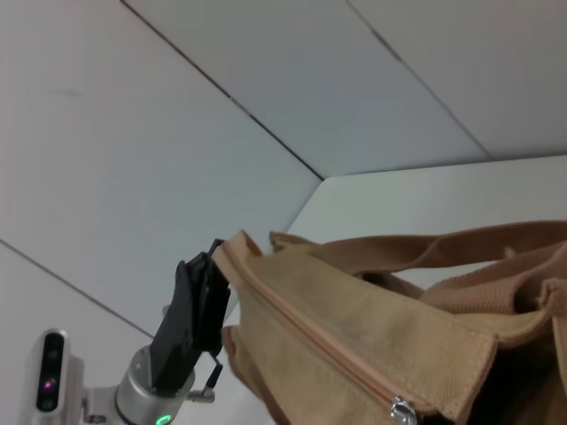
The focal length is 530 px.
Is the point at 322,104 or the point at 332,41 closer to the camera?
the point at 332,41

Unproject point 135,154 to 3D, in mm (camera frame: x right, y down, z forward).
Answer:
(-247, -96, 869)

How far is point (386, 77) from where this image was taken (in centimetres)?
63.1

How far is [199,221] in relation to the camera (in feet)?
3.003

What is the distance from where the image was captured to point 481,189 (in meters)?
0.614

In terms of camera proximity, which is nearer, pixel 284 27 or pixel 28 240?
pixel 284 27

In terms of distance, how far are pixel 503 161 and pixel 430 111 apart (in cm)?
10.2

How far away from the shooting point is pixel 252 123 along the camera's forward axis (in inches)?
37.56

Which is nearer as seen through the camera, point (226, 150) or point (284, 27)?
point (284, 27)

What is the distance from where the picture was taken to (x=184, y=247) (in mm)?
904

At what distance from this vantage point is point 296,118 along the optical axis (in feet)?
2.820

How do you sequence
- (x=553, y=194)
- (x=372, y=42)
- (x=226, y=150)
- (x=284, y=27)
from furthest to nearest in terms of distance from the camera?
(x=226, y=150), (x=284, y=27), (x=372, y=42), (x=553, y=194)

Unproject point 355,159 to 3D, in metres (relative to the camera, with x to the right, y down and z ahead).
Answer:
(0.106, -0.087, 0.859)

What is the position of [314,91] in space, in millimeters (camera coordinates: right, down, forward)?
(35, -172, 754)

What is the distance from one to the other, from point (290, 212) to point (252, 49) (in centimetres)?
32.9

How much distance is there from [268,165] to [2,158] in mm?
421

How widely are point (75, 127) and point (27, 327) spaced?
308 mm

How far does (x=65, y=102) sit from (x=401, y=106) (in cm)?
50.5

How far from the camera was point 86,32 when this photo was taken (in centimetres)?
83.2

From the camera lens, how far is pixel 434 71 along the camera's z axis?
1.890 ft

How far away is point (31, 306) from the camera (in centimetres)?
80.7

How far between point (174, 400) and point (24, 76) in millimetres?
560

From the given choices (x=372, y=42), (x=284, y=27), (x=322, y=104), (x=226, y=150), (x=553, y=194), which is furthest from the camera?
(x=226, y=150)
